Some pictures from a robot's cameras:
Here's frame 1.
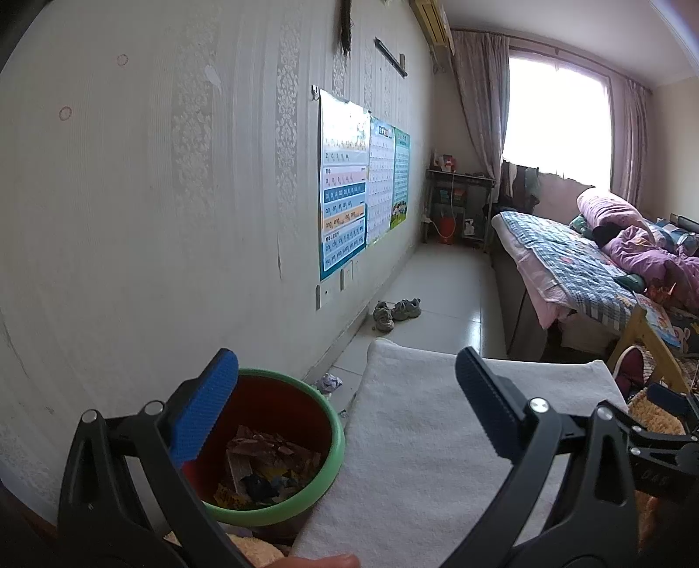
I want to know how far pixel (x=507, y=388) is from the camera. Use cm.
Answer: Depth: 7.4 cm.
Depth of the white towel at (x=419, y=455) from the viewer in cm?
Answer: Roughly 27.9 cm.
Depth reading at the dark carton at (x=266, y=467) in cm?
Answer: That's 35.6 cm.
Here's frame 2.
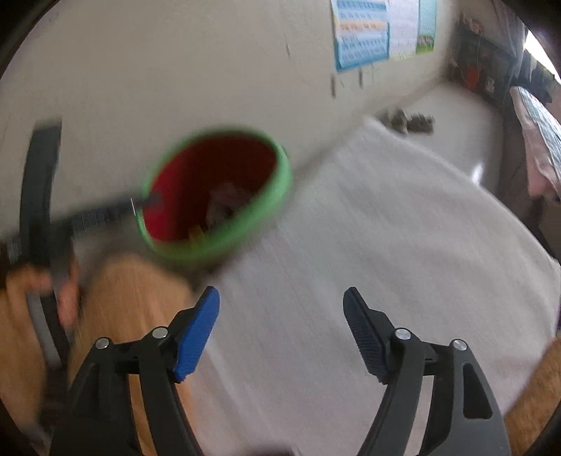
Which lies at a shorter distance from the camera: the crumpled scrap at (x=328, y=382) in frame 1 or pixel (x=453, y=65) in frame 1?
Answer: That's the crumpled scrap at (x=328, y=382) in frame 1.
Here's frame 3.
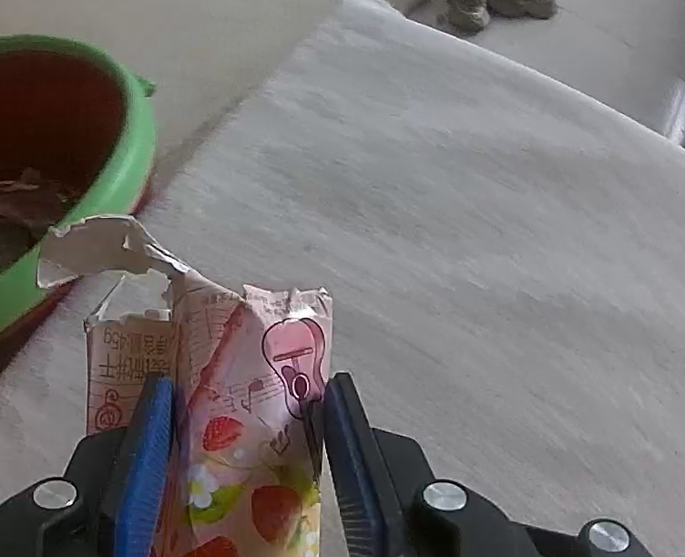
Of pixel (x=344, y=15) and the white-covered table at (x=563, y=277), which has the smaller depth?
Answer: The white-covered table at (x=563, y=277), by the look of it.
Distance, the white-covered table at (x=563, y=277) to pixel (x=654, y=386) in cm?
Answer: Close to 7.5 cm.
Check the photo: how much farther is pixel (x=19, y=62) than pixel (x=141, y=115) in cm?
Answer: Pixel (x=19, y=62) is 4.9 cm farther back.
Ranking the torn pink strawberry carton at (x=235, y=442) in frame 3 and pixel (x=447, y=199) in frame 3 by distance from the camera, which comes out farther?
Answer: Pixel (x=447, y=199) in frame 3 is farther.
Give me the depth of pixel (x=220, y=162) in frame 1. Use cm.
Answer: Approximately 41.6 cm.
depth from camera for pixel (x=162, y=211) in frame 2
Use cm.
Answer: Depth: 34.9 cm.
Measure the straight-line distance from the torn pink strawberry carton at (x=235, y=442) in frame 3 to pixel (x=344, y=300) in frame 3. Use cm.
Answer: Estimated: 16.5 cm.
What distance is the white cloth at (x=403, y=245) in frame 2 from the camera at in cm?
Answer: The white cloth at (x=403, y=245) in frame 2 sits about 22.2 cm away.
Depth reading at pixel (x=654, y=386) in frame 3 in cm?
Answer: I'd say 24.9 cm.
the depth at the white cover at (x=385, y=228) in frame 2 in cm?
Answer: Depth: 23.5 cm.
